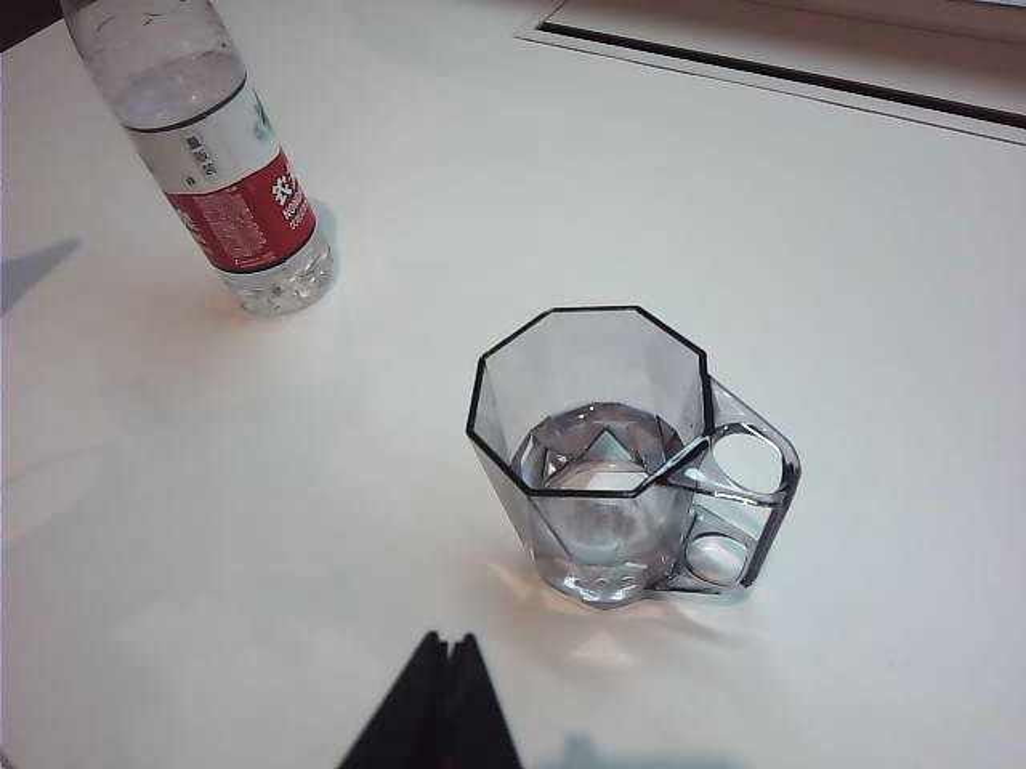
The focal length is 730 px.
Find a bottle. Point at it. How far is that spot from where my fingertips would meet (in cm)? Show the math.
Where the fingertips would meet: pixel (454, 665), depth ≈ 9.6 cm
Bottle: pixel (162, 60), depth ≈ 31.1 cm
Ahead = object depth − fingertip depth = 31.1 − 9.6 = 21.5 cm
Right of the fingertips ≈ -14.4 cm
Down from the fingertips ≈ -17.4 cm
Straight-line distance = √(ahead² + right² + down²) = √(21.5² + (-14.4)² + (-17.4)²) = 31.2 cm
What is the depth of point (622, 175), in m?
0.466
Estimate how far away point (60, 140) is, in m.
0.601
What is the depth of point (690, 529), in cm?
28.7
